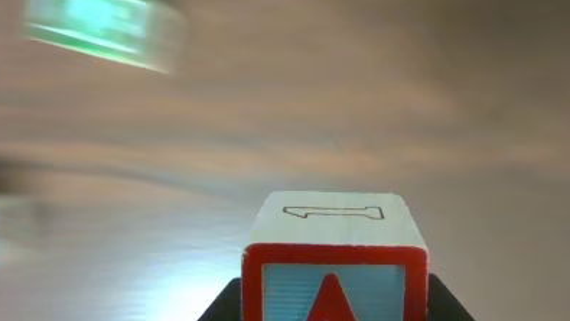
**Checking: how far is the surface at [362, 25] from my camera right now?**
Close to 20.3 cm.

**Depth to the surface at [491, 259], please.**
20.0 cm or so.

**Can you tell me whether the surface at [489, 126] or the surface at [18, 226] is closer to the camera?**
The surface at [489, 126] is closer to the camera.

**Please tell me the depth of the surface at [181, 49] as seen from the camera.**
Looks like 21.8 cm.

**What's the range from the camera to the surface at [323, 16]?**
Estimated at 20.5 cm.

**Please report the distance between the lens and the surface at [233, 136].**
Its depth is about 21.7 cm.

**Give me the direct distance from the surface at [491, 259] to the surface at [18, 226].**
About 22.3 cm.

